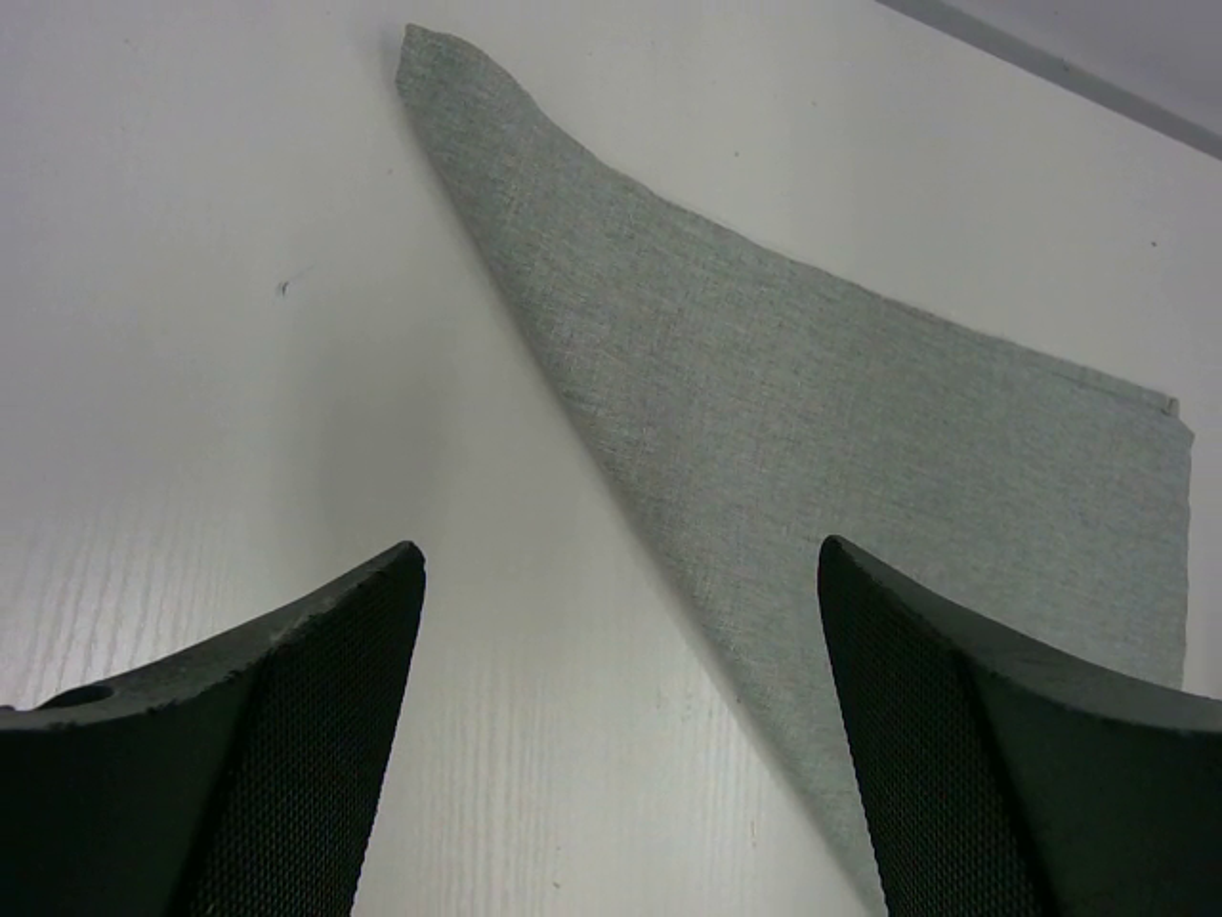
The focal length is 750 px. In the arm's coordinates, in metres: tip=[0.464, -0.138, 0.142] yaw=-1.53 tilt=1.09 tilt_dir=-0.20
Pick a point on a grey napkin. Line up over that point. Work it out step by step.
Grey napkin: pixel (766, 405)
Where the gripper would land: (466, 566)
Error right in the picture ≈ 0.127 m
Error up in the picture ≈ 0.069 m
Picture right, in the arm's axes = (cos(yaw), sin(yaw)) = (cos(-1.53), sin(-1.53)) = (0.041, -0.999)
Picture up, in the arm's axes = (-sin(yaw), cos(yaw)) = (0.999, 0.041)
Move = error right · picture right + error up · picture up = 0.127 · (0.041, -0.999) + 0.069 · (0.999, 0.041) = (0.074, -0.124) m
Target = tip + move = (0.464, -0.138) + (0.074, -0.124) = (0.538, -0.262) m
Distance to move = √(0.074² + (-0.124)²) = 0.144 m
Lined up before moving (within 0.02 m)? 0.144 ≥ 0.02, so no
